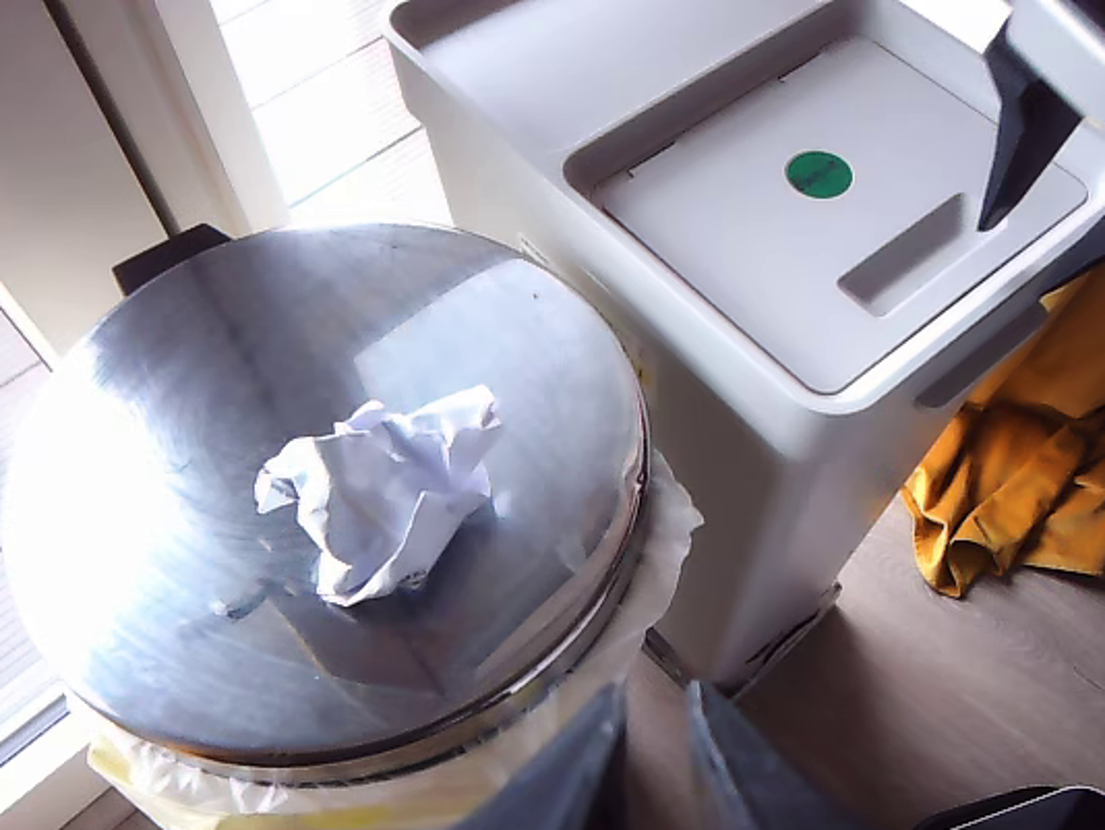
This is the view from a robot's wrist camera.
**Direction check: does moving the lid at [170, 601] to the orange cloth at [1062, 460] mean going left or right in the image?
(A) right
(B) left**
(A)

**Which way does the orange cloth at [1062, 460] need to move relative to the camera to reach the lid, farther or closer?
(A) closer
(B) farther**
(A)

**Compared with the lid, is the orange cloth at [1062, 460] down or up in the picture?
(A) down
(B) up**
(B)

